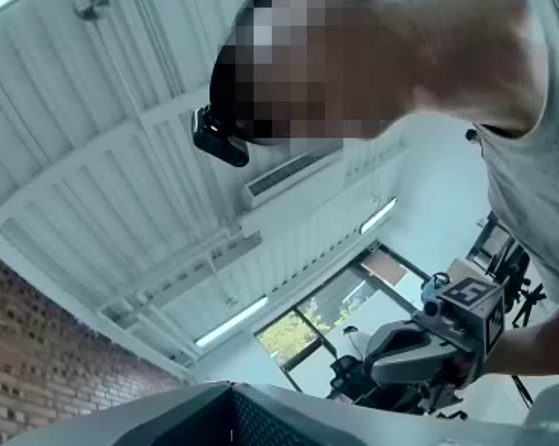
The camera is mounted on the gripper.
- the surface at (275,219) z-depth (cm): 264
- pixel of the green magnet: Not found.
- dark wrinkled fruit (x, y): Not visible.
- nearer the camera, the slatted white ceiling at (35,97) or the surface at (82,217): slatted white ceiling at (35,97)
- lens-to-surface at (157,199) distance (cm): 185
